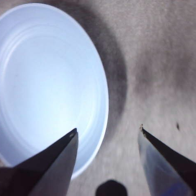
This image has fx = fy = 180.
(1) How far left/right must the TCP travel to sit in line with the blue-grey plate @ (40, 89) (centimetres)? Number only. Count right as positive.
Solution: -8.8
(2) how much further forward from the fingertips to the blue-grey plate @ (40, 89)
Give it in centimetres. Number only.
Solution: 12.1
